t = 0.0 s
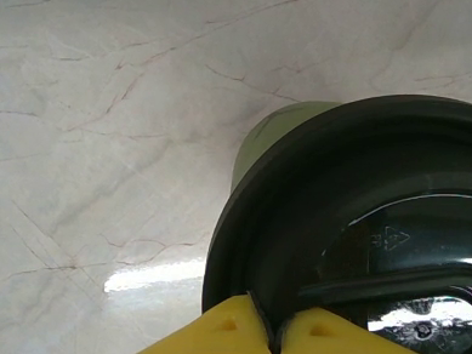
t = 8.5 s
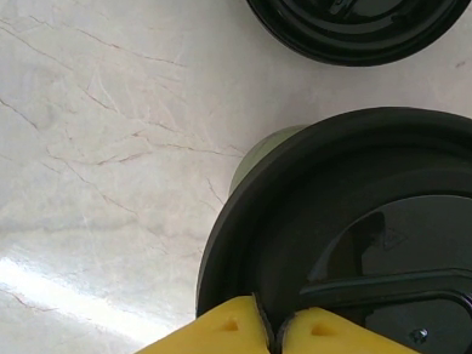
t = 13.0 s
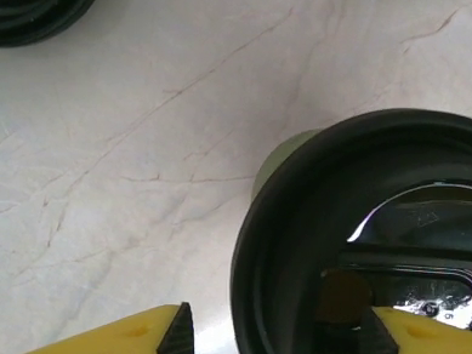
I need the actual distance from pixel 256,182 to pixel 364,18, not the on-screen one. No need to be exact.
Measured point to point, pixel 256,182 and pixel 364,18 are 0.09m apart.
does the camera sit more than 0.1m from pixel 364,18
yes
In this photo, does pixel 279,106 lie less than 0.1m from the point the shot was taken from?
no
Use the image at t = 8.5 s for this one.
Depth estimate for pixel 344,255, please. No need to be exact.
Pixel 344,255 lies at roughly 0.09m from the camera.
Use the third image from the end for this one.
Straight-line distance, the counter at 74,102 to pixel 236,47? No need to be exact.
The counter at 74,102 and pixel 236,47 sit about 0.07m from each other.
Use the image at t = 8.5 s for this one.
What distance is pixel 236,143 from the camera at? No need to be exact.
In camera coordinates, pixel 236,143 has a depth of 0.20m.
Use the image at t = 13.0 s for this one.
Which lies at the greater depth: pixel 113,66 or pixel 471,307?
Of the two, pixel 113,66 and pixel 471,307, the farther is pixel 113,66.
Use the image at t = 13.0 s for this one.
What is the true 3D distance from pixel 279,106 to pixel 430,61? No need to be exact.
Going straight from pixel 279,106 to pixel 430,61 covers 0.07m.
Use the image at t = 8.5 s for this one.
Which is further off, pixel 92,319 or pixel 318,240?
Checking pixel 92,319 against pixel 318,240, the farther from the camera turns out to be pixel 92,319.
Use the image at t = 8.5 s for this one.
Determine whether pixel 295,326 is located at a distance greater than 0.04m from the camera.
yes
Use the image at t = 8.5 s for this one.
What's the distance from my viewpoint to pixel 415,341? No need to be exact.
Measured from the camera, pixel 415,341 is 0.10m away.
